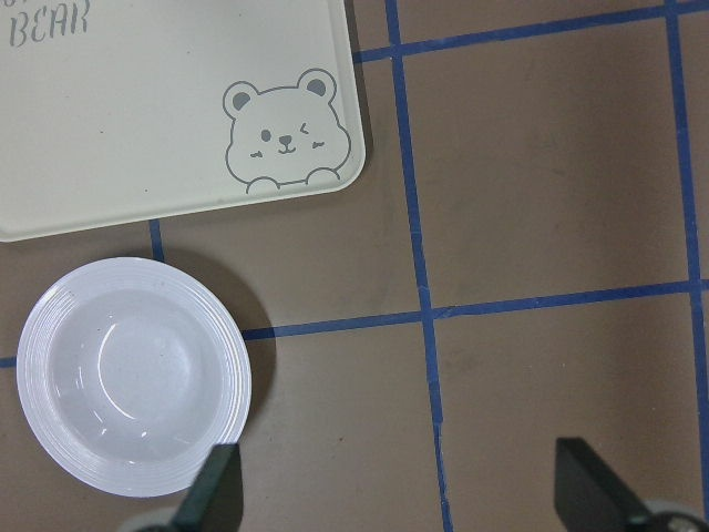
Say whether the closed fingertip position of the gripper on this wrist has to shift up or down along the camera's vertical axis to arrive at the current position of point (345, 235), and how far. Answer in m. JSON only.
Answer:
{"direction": "up", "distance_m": 0.086}

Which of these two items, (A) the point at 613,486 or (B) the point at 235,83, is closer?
(A) the point at 613,486

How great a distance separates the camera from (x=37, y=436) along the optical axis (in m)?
0.479

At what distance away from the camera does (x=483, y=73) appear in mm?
452

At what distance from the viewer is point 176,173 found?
0.480m

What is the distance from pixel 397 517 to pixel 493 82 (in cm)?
41.5

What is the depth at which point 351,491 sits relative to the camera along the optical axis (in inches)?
19.67

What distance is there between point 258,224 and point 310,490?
0.263 metres

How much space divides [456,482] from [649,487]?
0.178 meters

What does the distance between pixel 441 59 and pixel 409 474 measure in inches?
15.15

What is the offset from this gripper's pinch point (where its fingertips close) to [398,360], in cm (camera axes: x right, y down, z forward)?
(2.7, 3.1, 32.3)

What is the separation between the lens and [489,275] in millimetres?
469

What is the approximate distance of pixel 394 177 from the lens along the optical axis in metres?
0.466

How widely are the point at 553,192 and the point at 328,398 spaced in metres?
0.280

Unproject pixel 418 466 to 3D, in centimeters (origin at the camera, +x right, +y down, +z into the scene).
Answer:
(5.9, 19.1, 49.2)

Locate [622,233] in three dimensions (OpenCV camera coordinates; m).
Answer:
(0.235, -0.029, 0.456)

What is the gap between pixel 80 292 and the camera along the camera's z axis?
467 mm

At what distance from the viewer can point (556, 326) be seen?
1.538 feet

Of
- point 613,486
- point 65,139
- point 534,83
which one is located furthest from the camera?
point 65,139

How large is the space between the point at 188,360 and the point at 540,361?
1.076 ft

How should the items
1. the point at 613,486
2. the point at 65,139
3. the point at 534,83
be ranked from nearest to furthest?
the point at 613,486 → the point at 534,83 → the point at 65,139

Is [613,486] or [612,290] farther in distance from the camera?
[612,290]

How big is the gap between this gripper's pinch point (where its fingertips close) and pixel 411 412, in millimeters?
339

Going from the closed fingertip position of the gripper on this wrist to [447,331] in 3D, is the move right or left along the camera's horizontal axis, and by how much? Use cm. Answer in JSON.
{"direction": "right", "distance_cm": 7.2}

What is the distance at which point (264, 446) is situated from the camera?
0.502 m

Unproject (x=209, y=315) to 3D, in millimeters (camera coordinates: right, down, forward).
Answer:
(-131, 44, 460)

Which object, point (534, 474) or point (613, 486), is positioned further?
point (534, 474)
